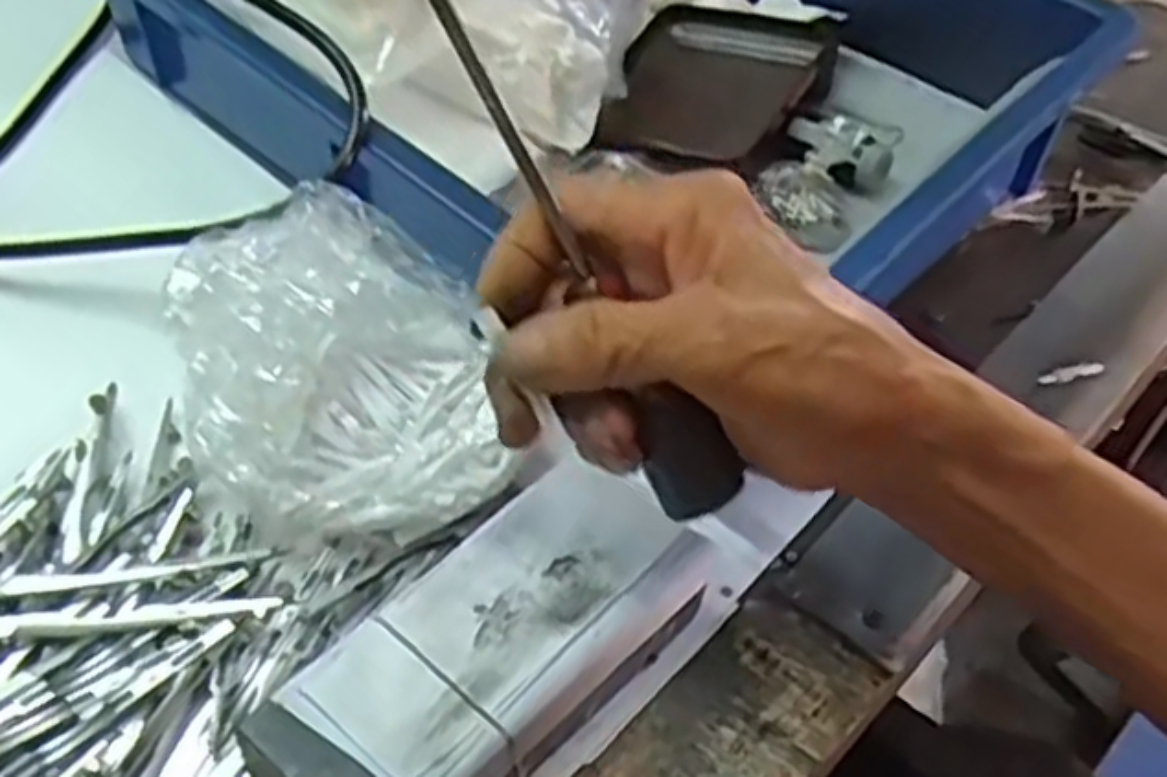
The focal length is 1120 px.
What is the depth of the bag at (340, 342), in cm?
41.4
